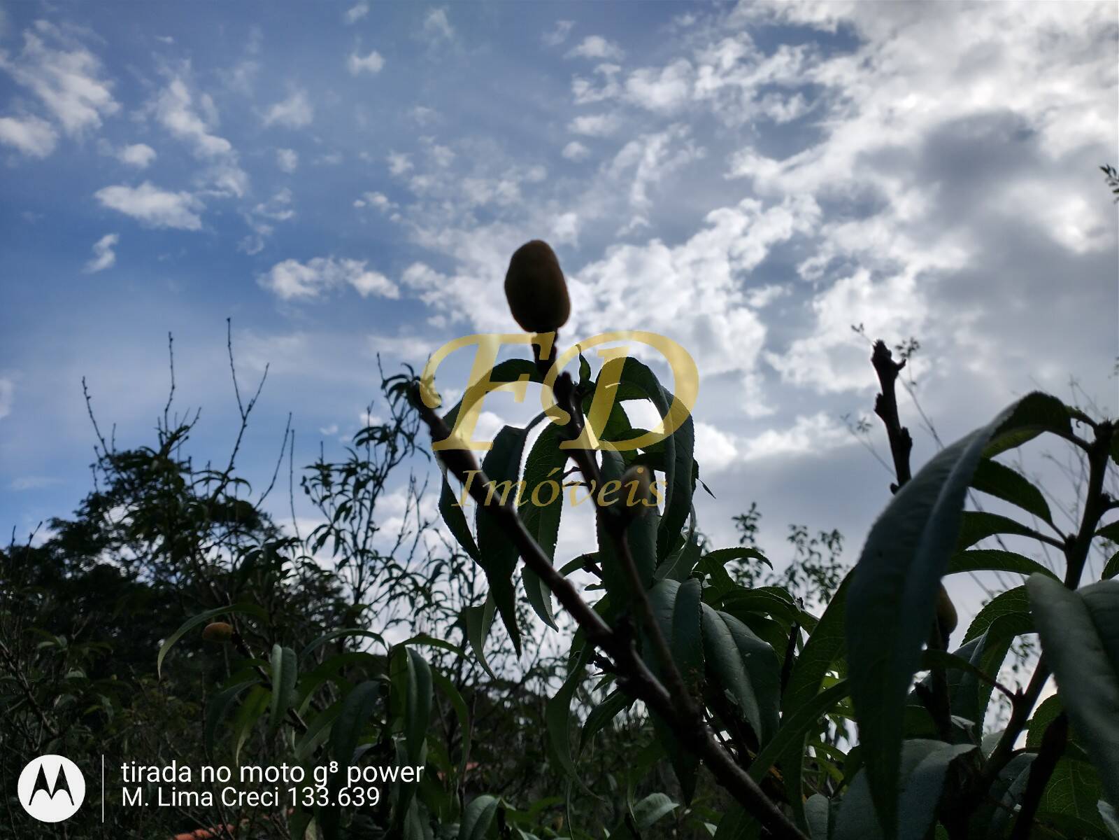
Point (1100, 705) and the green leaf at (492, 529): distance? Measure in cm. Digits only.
24.8
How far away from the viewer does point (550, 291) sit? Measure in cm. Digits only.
42.8
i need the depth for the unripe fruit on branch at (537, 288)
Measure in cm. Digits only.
42.6
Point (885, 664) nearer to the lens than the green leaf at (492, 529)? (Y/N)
Y
